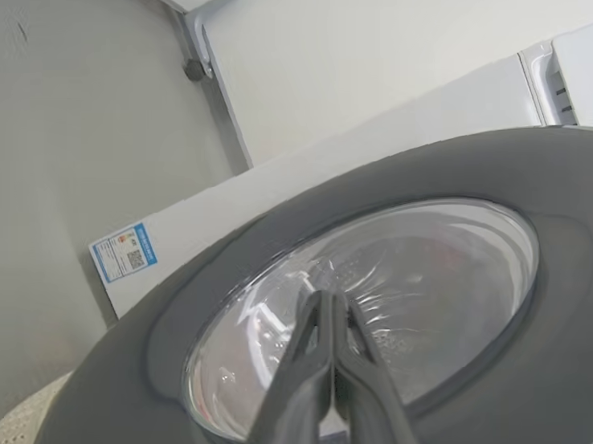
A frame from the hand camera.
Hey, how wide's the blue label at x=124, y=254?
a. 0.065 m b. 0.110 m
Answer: a.
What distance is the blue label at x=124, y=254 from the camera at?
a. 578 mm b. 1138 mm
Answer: a.
